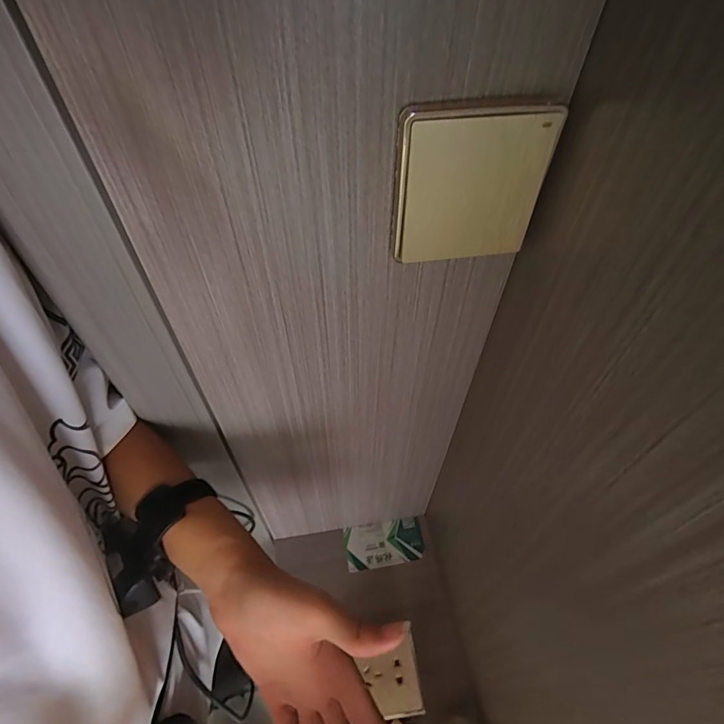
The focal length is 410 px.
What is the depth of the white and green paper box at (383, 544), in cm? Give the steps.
Endpoints: (345, 552), (424, 538)
True size ≈ 12.3 cm
Size in pixels = √((424 − 345)² + (552 − 538)²) = 80 px
Depth = focal length × true size ÷ size in pixels = 410 × 12.3 ÷ 80 = 63.0 cm
